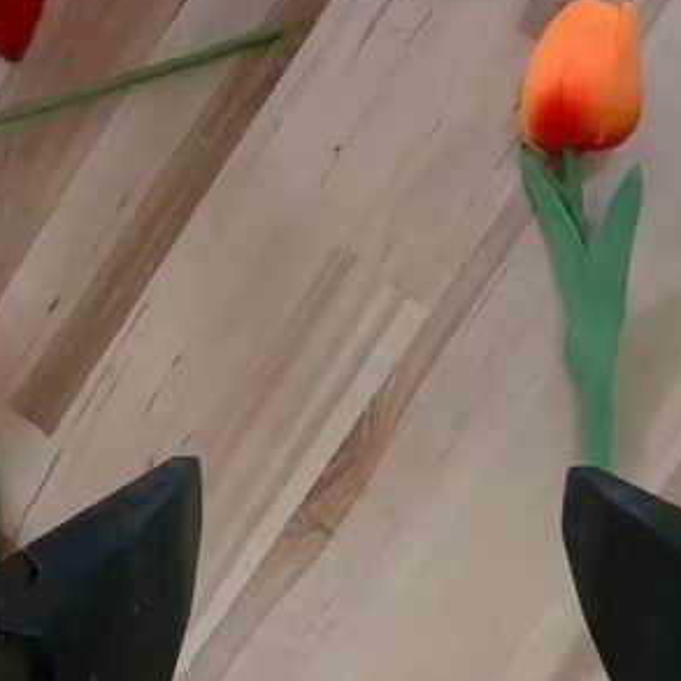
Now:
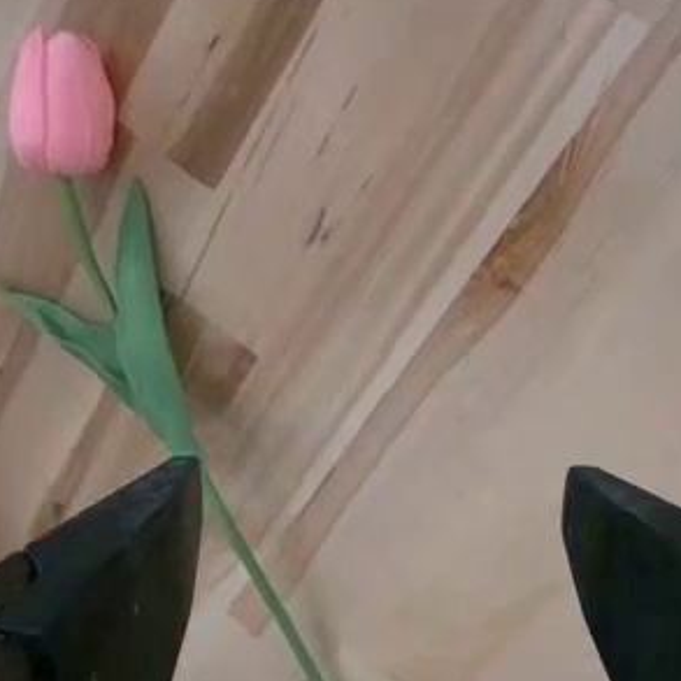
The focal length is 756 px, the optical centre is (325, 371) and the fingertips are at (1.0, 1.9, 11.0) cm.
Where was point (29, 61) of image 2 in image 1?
out of view
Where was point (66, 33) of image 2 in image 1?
out of view
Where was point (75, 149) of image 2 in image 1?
out of view
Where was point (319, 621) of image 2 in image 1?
out of view
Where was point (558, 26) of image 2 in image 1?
[355, 309]
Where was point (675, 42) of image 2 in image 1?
[448, 327]
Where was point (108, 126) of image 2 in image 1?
out of view
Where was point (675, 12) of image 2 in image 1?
[446, 303]
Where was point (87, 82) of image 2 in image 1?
out of view
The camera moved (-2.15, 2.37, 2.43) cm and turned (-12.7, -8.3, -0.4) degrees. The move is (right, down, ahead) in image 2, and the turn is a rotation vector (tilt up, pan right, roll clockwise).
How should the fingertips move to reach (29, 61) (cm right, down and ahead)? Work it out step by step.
Same point in image 1: out of view, so can't triangulate
Depth ≈ 23.8 cm
Right of the camera ≈ -9.4 cm
Down from the camera ≈ -9.9 cm
From the fingertips = (right, down, depth) − fingertips = (-9.4, -9.9, 23.8) − (1.0, 1.9, 11.0) = (-10.4, -11.8, 12.8) cm
Is that point where the fingertips would close? no
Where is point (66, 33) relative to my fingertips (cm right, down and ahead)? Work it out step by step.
Same point in image 1: out of view, so can't triangulate
Depth ≈ 24.1 cm
Right of the camera ≈ -8.4 cm
Down from the camera ≈ -10.9 cm
From the fingertips = (right, down, depth) − fingertips = (-8.4, -10.9, 24.1) − (1.0, 1.9, 11.0) = (-9.4, -12.8, 13.1) cm
Is that point where the fingertips would close? no
